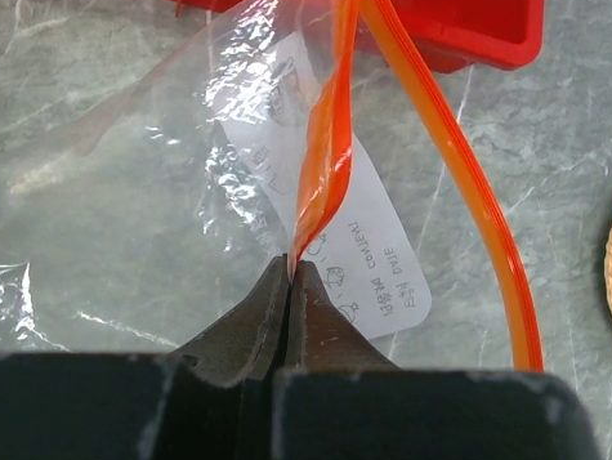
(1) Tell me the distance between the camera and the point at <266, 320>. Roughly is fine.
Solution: 0.10m
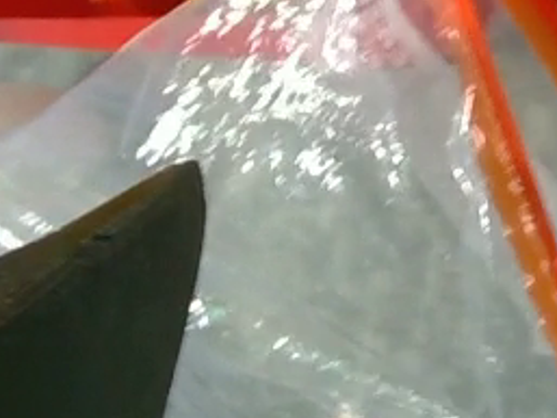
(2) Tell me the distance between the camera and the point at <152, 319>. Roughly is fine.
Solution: 0.13m
